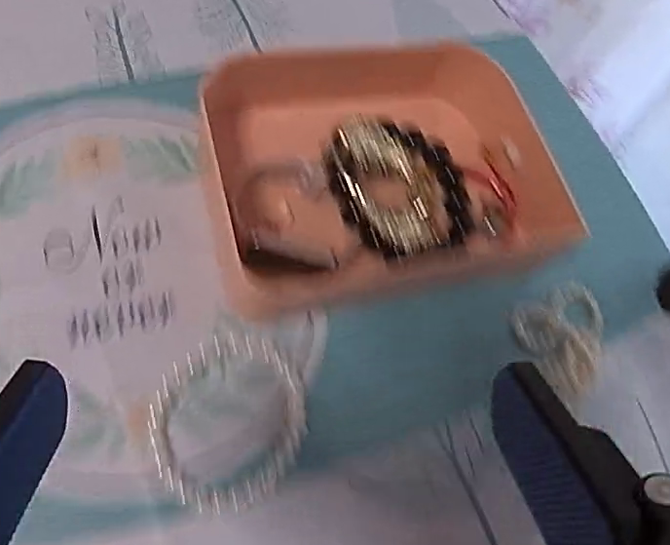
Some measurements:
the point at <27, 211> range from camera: 26.4 cm
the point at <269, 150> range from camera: 31.3 cm
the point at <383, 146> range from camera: 30.7 cm
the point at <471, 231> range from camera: 30.7 cm
